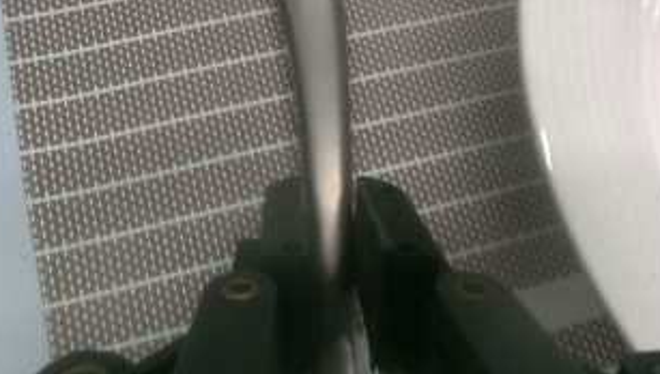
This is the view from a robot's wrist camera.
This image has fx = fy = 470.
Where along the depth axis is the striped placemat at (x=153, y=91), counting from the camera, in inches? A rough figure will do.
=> 5
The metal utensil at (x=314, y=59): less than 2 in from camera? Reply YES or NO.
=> NO.
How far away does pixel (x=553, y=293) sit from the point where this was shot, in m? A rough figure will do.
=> 0.12
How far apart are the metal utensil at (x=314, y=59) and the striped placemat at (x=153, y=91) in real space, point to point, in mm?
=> 43
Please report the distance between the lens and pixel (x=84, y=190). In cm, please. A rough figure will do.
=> 11
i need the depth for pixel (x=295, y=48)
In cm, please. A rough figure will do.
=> 11
